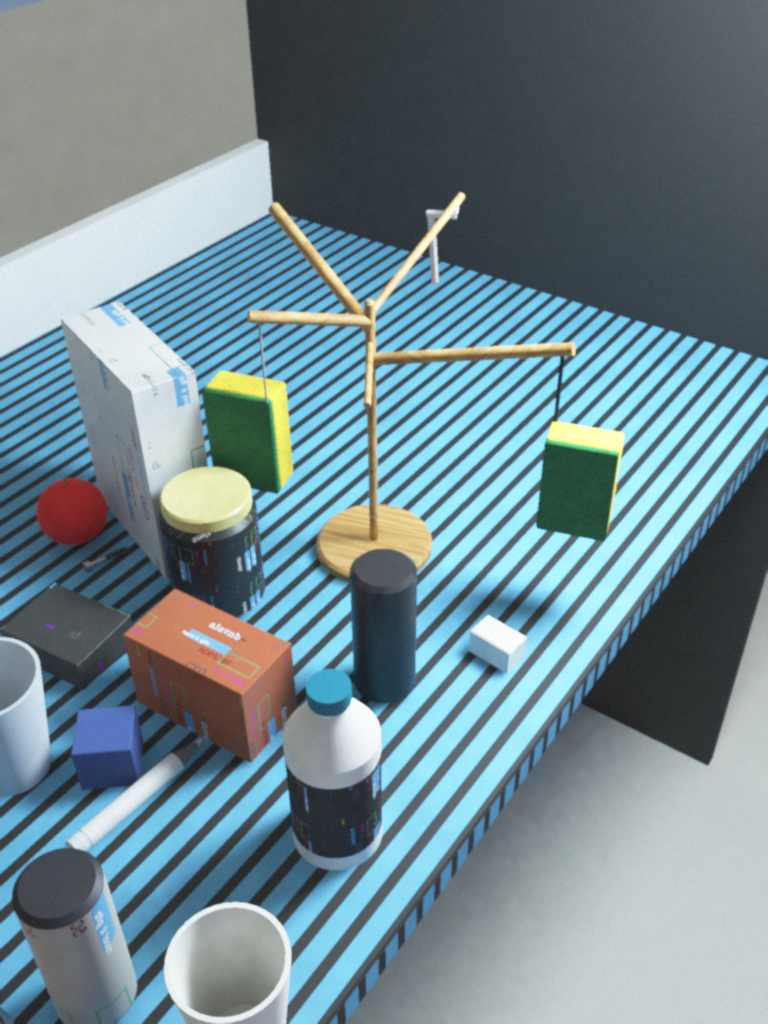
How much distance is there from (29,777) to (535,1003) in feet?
3.026

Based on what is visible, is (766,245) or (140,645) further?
(766,245)

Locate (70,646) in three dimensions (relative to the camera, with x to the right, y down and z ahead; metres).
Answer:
(-0.268, 0.115, 0.920)

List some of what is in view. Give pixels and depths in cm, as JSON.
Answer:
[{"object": "can", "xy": [384, 624], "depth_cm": 84.3}]

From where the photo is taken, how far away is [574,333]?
4.537ft

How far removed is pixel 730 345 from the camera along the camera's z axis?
1346mm

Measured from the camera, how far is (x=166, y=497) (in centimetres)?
93.1

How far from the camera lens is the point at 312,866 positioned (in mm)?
788

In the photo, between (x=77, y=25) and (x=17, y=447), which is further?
(x=77, y=25)

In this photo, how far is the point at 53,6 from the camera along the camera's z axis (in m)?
5.462

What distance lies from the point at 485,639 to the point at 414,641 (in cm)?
7.9

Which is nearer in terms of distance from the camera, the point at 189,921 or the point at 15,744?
the point at 189,921

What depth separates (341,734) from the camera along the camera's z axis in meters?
0.712

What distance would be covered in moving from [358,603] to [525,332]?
0.656m

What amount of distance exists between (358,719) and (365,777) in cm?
4.2

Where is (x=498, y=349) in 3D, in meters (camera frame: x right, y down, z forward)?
(0.093, -0.132, 0.874)

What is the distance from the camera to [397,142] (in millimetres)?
1480

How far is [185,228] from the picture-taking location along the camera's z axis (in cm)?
154.1
